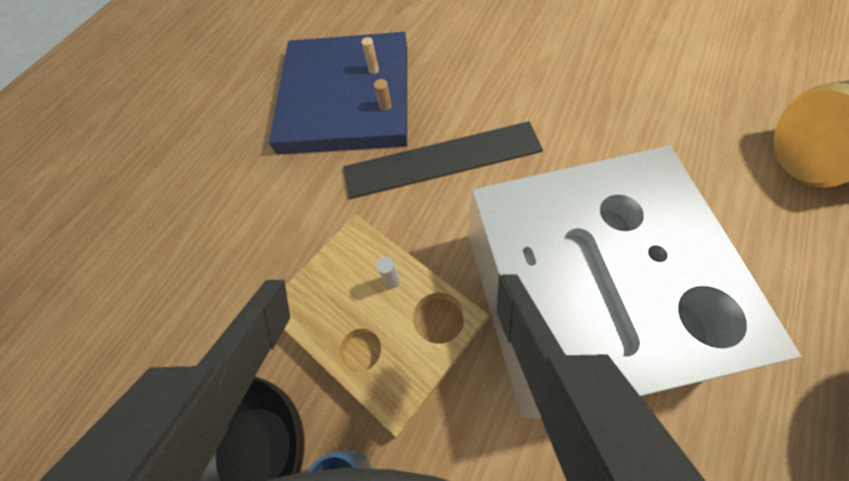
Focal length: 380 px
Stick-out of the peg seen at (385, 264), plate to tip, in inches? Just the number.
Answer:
1.3
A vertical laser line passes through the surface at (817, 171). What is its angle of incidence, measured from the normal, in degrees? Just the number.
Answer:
90
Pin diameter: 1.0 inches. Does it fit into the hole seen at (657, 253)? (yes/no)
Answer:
no
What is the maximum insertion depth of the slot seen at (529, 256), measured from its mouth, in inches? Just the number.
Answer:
0.3
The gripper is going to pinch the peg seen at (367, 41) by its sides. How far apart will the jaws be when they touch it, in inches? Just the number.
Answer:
0.4
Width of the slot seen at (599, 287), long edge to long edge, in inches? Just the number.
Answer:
0.7
